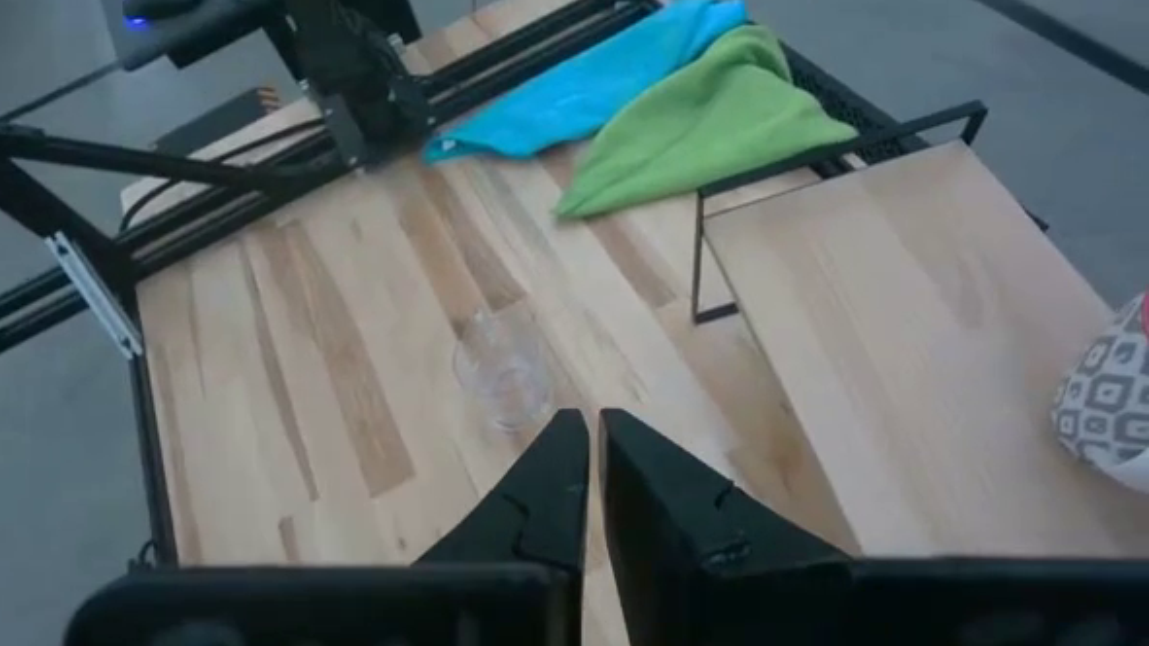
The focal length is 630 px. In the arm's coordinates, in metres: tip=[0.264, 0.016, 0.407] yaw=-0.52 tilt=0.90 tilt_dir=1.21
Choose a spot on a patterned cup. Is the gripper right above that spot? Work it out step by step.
Patterned cup: pixel (1099, 413)
Where the gripper would land: (651, 632)
Error right in the picture ≈ 0.225 m
Error up in the picture ≈ 0.077 m
Picture right, in the arm's axes = (cos(yaw), sin(yaw)) = (cos(-0.52), sin(-0.52)) = (0.868, -0.497)
Picture up, in the arm's axes = (-sin(yaw), cos(yaw)) = (0.497, 0.868)
Move = error right × picture right + error up × picture up = 0.225 × (0.868, -0.497) + 0.077 × (0.497, 0.868) = (0.234, -0.045) m
Goal = tip + move = (0.264, 0.016) + (0.234, -0.045) = (0.498, -0.029) m
Distance to move = √(0.234² + (-0.045)²) = 0.238 m
Lined up (within 0.02 m)? 0.238 ≥ 0.02, so no
